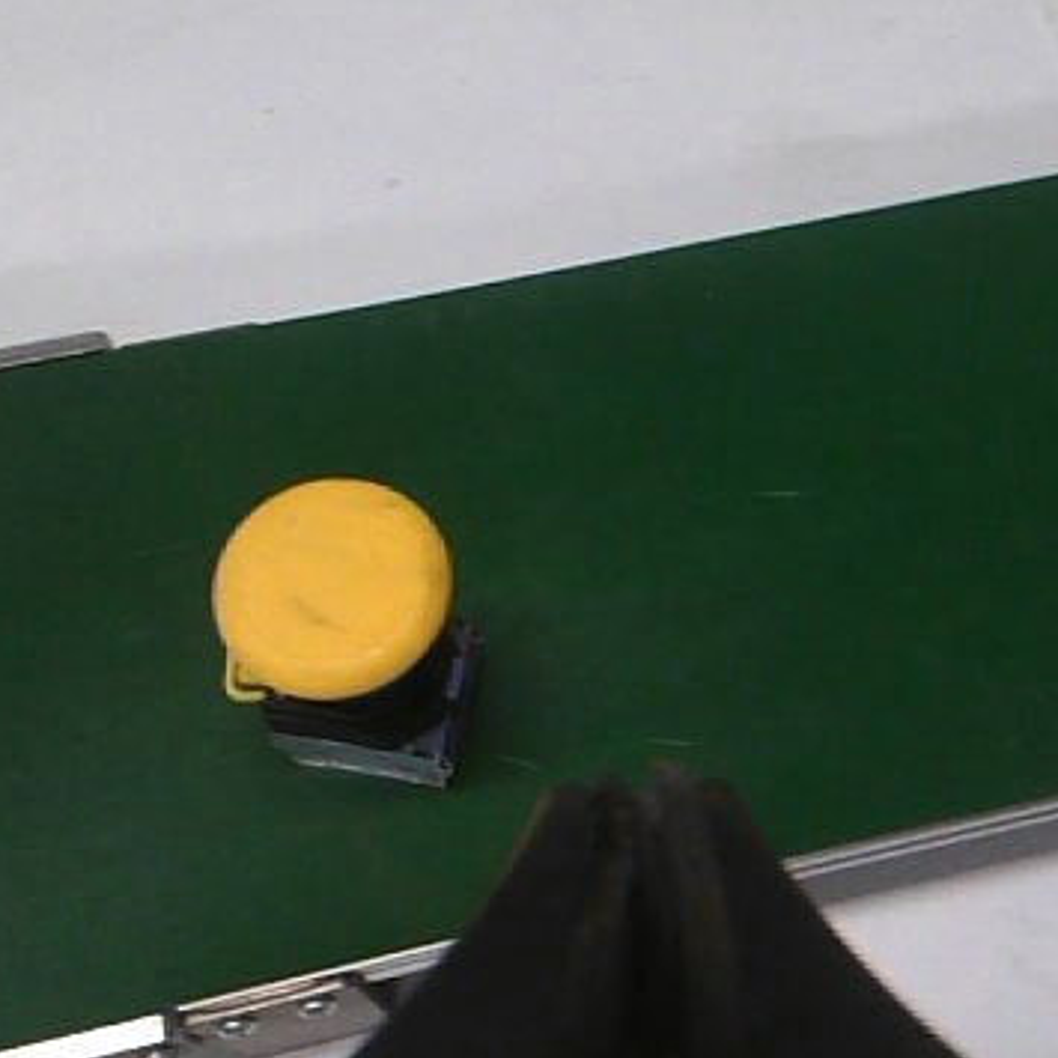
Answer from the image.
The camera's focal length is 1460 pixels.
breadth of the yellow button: 0.039 m
